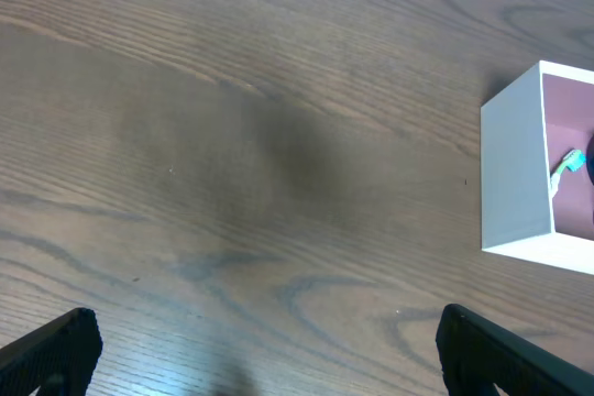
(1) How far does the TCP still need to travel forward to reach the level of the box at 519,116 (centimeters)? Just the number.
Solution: 30.7
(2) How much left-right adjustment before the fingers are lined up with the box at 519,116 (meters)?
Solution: right 0.275
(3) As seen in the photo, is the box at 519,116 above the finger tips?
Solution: yes
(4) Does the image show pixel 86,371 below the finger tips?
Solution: yes
